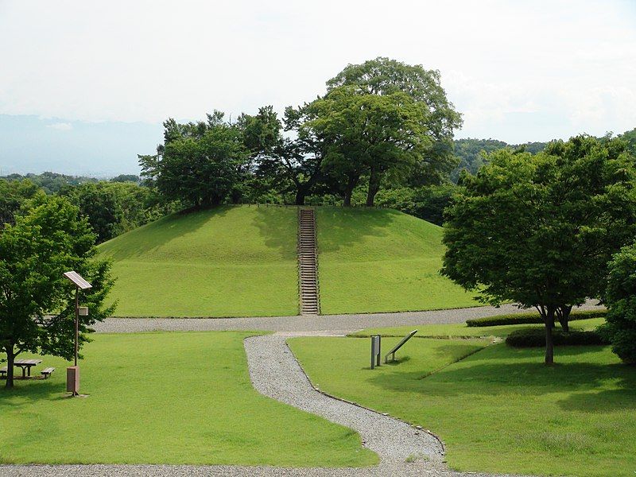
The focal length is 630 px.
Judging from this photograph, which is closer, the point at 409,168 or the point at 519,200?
the point at 519,200

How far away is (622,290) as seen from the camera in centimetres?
2488

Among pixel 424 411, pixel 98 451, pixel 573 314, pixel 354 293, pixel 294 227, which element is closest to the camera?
pixel 98 451

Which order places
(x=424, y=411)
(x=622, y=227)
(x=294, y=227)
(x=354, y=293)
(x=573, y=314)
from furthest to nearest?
(x=294, y=227) > (x=354, y=293) > (x=573, y=314) > (x=622, y=227) > (x=424, y=411)

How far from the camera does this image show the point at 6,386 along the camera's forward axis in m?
26.7

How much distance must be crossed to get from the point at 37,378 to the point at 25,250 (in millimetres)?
6011

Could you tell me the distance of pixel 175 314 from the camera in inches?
1889

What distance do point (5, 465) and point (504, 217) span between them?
21.8m

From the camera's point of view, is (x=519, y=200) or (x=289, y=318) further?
(x=289, y=318)

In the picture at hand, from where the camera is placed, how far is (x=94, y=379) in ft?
91.3

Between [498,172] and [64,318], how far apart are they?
20556 mm

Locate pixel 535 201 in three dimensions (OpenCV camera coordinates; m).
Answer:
(9.79, -1.66, 28.56)

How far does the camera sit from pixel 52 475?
15.7 metres

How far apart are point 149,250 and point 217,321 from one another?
1886cm

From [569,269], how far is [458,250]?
20.3ft

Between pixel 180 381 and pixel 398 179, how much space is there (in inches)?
1869

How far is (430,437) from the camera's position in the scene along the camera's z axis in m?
18.6

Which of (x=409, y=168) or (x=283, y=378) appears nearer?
(x=283, y=378)

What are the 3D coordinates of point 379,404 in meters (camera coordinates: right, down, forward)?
(2.22, 5.98, 22.88)

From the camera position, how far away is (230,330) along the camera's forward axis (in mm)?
43125

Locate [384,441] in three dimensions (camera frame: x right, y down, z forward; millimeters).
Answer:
(1922, 5882, 18375)

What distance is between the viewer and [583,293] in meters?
28.0

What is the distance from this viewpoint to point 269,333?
41.4 meters
